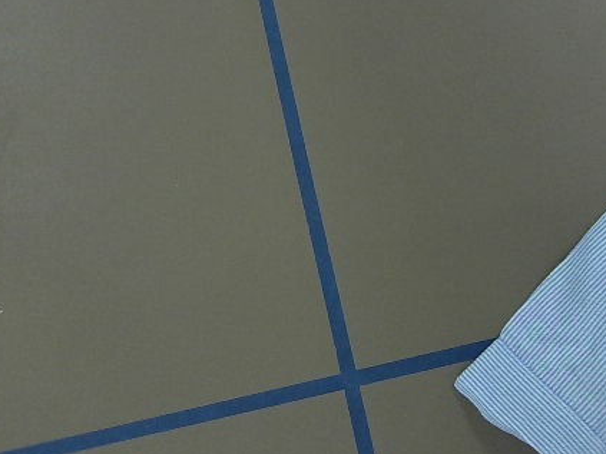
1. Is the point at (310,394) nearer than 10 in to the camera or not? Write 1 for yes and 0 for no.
0
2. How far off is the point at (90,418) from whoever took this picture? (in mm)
Estimated at 449 mm.
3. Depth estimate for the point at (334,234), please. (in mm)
It's 444 mm away.
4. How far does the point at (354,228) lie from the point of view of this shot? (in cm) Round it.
It's 44 cm away.
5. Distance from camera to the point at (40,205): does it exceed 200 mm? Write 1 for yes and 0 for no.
1
